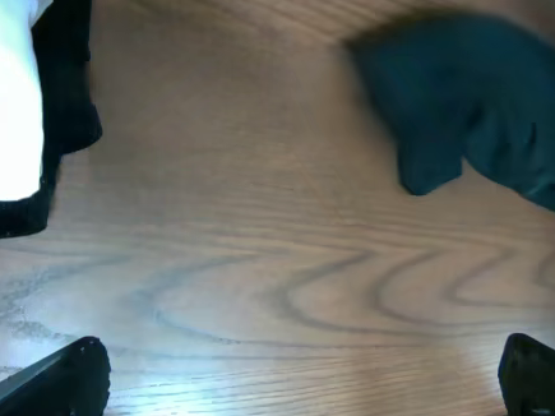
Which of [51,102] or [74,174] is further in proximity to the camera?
[74,174]

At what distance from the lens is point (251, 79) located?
0.341 meters

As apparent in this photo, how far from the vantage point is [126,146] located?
0.308 meters

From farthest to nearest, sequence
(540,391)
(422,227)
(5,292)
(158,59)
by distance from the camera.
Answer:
1. (422,227)
2. (158,59)
3. (5,292)
4. (540,391)

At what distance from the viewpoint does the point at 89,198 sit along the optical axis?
300mm

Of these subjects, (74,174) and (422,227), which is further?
(422,227)

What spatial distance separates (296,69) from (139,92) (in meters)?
0.131

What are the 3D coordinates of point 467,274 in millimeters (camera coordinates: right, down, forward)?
(204, 72, 434)

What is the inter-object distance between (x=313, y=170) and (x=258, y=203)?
5.8cm

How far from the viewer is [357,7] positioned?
1.233ft

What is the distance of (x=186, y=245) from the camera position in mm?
326

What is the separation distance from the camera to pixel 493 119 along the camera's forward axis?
16.01 inches

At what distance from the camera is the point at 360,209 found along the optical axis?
38.3 centimetres

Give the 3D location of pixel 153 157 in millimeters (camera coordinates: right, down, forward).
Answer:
(-92, -38, 315)

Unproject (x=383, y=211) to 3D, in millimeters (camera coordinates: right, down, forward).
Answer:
(101, 3, 392)

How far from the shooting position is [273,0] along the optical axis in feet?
1.135

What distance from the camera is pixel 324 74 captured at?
36.6 centimetres

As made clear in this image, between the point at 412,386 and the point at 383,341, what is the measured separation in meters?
0.063

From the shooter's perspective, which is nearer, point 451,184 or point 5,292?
point 5,292

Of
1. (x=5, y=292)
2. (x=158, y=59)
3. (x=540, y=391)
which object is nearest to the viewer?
(x=540, y=391)

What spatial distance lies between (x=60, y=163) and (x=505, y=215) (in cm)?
43.9

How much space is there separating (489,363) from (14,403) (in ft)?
1.626

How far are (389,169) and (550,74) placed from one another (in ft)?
0.728
